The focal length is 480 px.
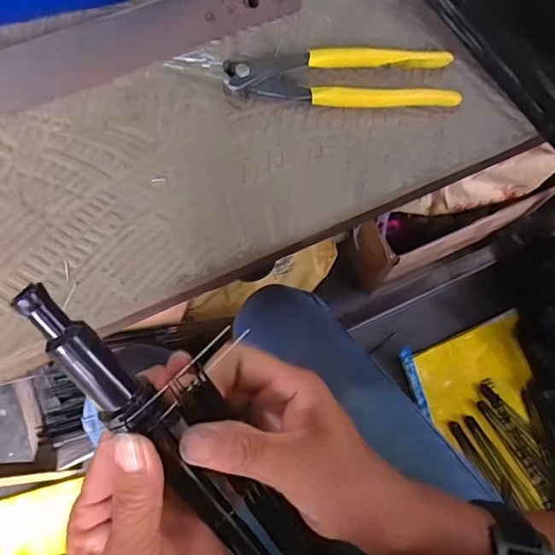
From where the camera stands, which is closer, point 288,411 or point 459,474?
point 288,411

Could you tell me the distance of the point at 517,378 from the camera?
110.2 centimetres

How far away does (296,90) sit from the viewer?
350 millimetres

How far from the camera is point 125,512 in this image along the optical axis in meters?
0.197

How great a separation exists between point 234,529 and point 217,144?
0.237 m

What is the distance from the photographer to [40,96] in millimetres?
342

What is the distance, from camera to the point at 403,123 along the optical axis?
34.6 centimetres

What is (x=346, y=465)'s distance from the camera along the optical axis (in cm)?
21.7

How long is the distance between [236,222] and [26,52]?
0.197 m

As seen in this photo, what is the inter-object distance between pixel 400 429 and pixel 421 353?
65.5 centimetres

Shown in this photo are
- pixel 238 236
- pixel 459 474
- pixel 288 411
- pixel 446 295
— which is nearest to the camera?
pixel 288 411

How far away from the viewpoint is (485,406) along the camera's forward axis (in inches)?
42.00

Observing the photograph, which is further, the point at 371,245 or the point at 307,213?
the point at 371,245

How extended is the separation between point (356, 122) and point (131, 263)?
0.183 metres

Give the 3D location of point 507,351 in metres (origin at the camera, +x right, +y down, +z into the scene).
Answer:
(0.537, 0.172, 1.130)

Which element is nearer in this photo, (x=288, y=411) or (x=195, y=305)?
(x=288, y=411)

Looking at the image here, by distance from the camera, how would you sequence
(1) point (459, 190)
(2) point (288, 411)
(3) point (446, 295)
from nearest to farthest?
(2) point (288, 411) < (1) point (459, 190) < (3) point (446, 295)

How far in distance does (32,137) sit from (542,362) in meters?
1.065

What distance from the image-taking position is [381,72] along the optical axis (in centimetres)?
36.0

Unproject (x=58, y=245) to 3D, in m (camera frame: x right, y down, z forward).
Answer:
(-0.137, -0.020, 0.302)

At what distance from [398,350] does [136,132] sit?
888 millimetres

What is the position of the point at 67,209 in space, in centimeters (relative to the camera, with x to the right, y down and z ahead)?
(-13.5, -4.4, 31.2)

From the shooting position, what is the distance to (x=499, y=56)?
35.8 cm
